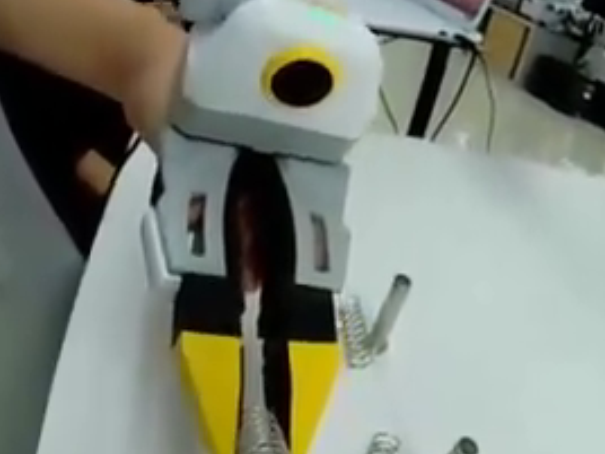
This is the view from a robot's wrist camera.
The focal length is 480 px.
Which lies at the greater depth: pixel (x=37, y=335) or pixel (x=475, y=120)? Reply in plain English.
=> Between pixel (x=37, y=335) and pixel (x=475, y=120), the one lying at greater depth is pixel (x=475, y=120).
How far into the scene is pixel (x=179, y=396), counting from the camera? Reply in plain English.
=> Seen from the camera, pixel (x=179, y=396) lies at a depth of 24.9 centimetres.
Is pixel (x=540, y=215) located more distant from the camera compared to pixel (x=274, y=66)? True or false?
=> true
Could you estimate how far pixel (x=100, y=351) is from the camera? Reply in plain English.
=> The z-distance from the camera to pixel (x=100, y=351) is 26.3 centimetres.
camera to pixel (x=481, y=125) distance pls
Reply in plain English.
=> Measured from the camera, pixel (x=481, y=125) is 315.7 centimetres away.
